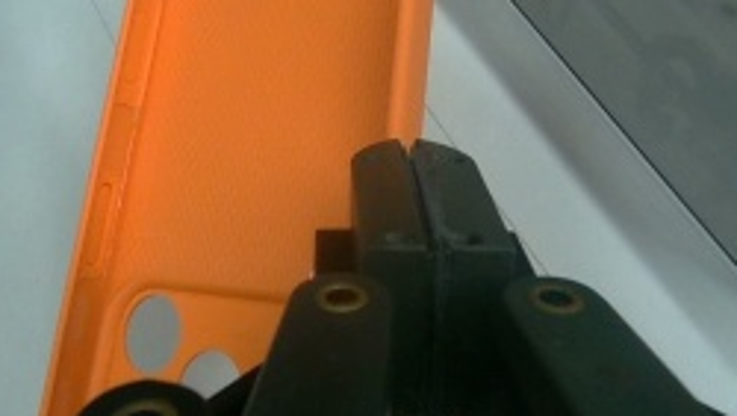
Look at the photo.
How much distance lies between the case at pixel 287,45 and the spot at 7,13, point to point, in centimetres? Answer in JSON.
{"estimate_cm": 17.5}

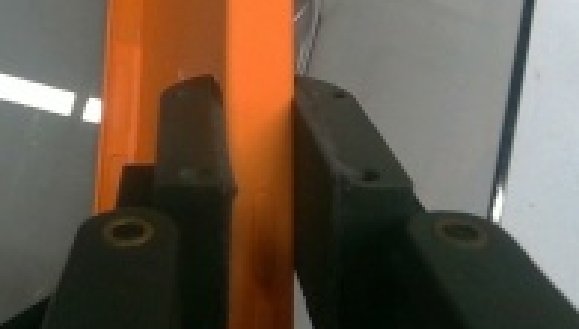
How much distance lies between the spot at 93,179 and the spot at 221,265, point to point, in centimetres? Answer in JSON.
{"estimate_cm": 9.5}

